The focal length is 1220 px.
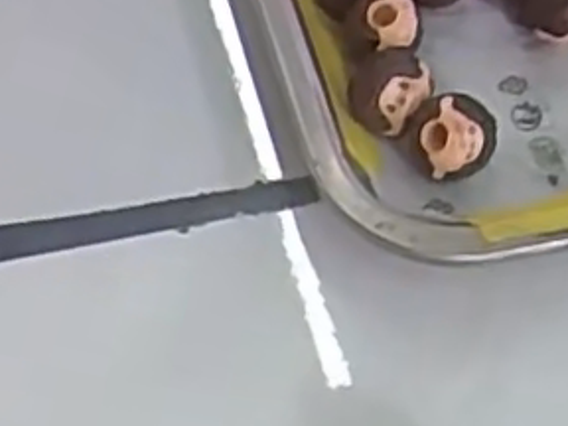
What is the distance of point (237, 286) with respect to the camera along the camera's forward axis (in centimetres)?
36.0

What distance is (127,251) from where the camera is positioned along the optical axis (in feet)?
1.20

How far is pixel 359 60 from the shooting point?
0.39m

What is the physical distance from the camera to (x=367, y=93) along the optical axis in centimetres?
37.6

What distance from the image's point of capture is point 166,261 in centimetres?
36.5

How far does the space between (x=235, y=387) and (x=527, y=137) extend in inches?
4.91

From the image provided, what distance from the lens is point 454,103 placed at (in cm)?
36.7

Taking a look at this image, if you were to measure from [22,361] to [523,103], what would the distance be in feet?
0.58

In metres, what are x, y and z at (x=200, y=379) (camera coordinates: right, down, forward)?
(-0.024, 0.047, 0.348)

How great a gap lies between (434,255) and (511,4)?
112 mm

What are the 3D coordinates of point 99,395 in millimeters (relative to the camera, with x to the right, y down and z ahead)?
(-52, 52, 345)

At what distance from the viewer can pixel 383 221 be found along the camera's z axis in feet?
1.14

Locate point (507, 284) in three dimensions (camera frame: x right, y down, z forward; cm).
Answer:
(6.2, 2.0, 34.9)

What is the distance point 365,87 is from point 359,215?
0.159 ft

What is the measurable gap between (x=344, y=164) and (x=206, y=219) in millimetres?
45

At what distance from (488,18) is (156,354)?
0.539 ft

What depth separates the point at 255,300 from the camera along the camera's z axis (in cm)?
35.8

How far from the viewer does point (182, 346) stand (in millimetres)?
354
